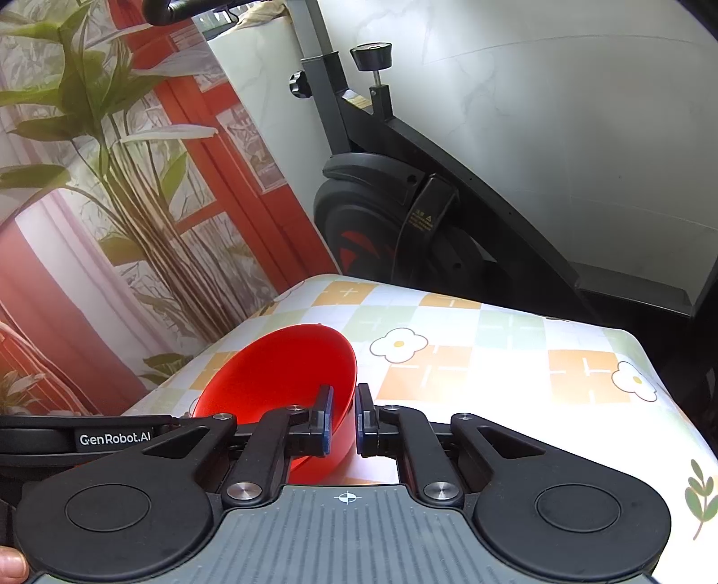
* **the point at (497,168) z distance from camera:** 610 millimetres.
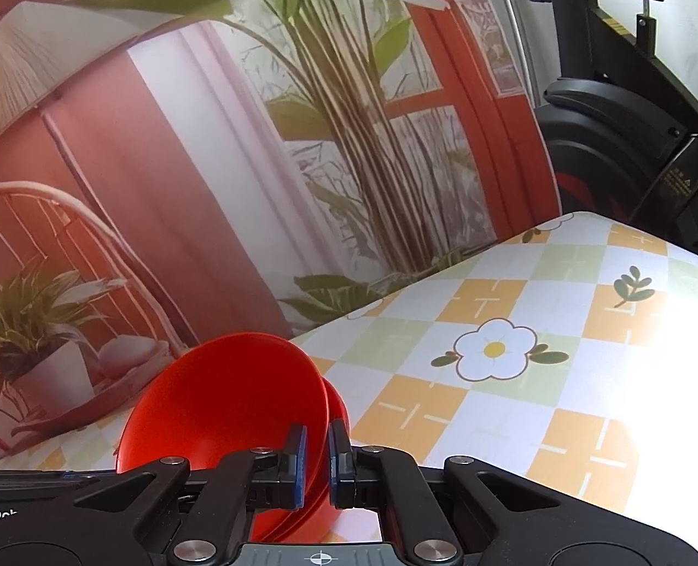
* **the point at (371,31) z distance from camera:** 384 millimetres.
